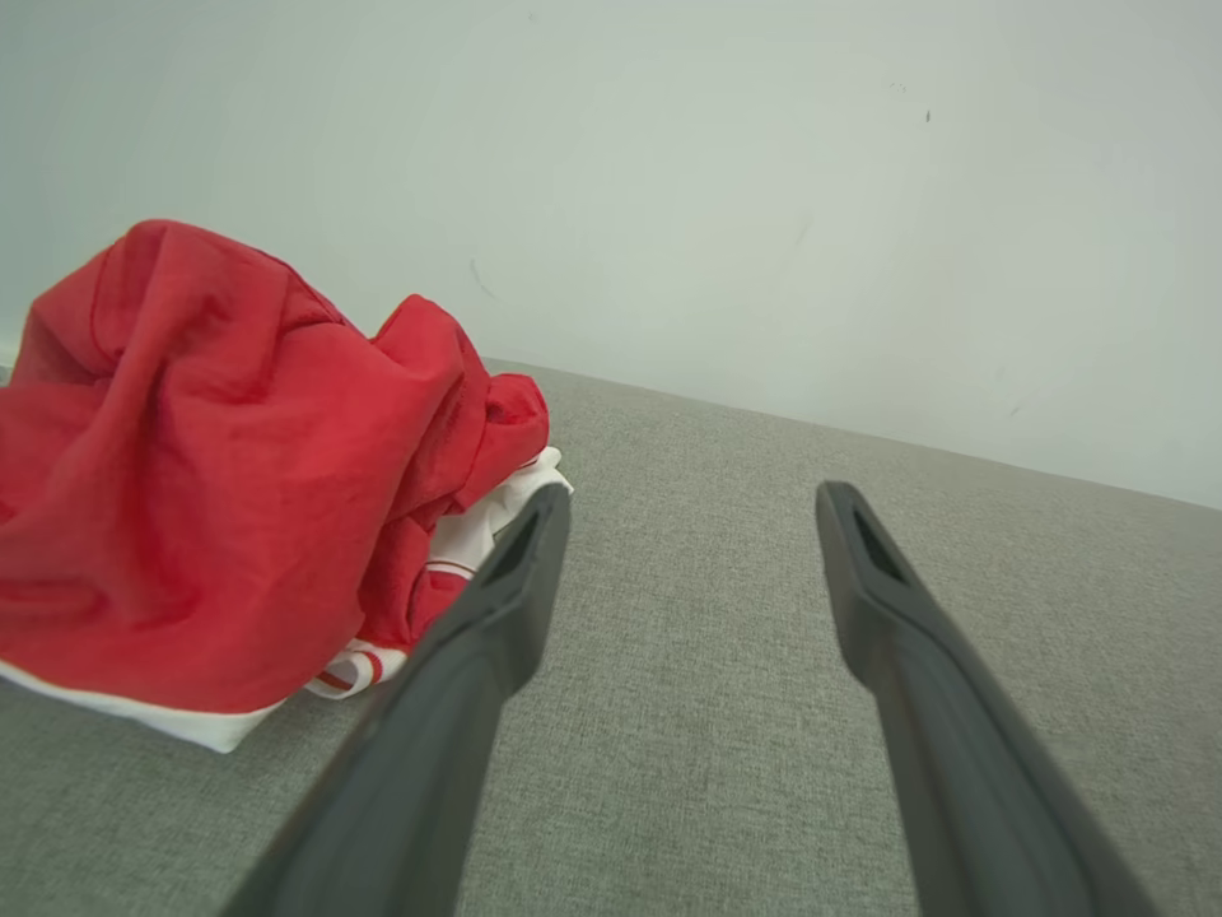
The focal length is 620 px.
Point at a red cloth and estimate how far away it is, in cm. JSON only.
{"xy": [161, 507], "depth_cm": 15.9}
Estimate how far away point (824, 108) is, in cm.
52.8
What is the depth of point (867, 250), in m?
0.570
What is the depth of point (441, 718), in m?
0.066
